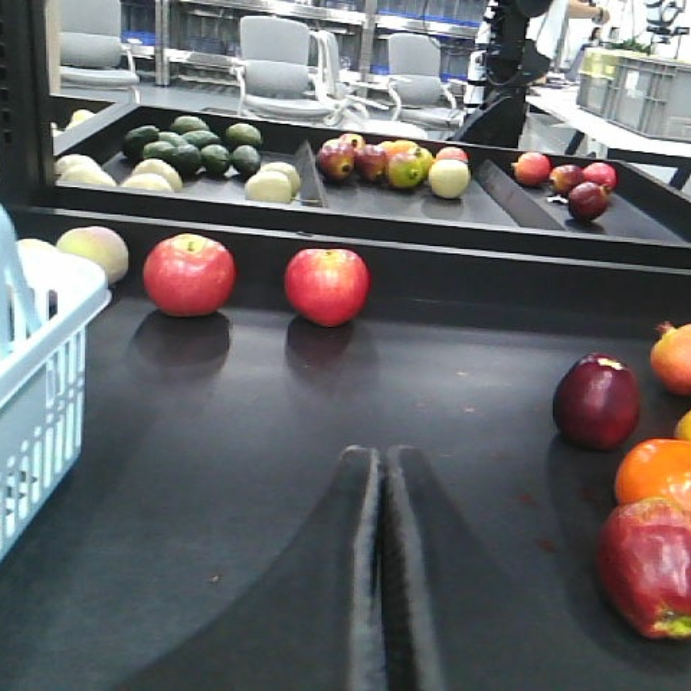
the dark red apple seen at [660, 554] from fingertips, gripper axes (millimetres):
174 right, 223 down, 260 forward
